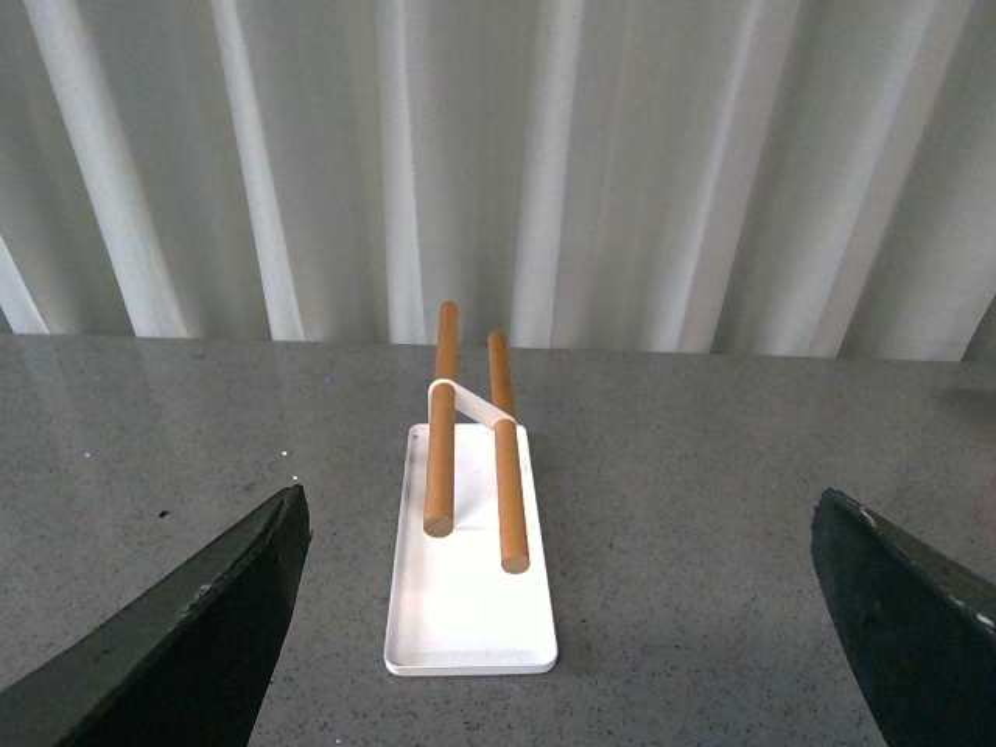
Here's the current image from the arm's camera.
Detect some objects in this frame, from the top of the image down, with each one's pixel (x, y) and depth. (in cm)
1. white strap: [467, 402], 40.6 cm
2. brown wooden rod: [439, 494], 31.6 cm
3. brown wooden rod: [511, 505], 34.2 cm
4. white tray: [453, 610], 40.8 cm

